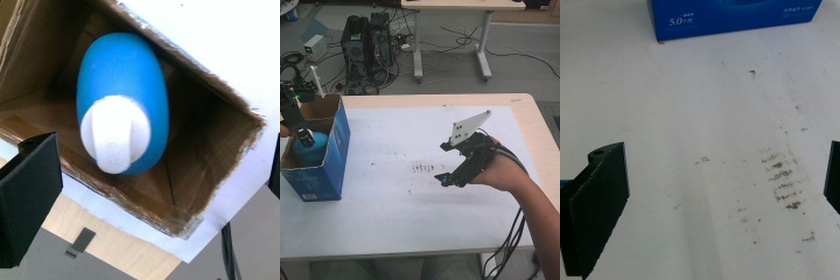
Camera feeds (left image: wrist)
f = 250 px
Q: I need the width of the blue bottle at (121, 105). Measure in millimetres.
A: 49 mm or so.
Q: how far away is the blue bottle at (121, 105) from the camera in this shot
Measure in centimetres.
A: 11.1 cm or so.
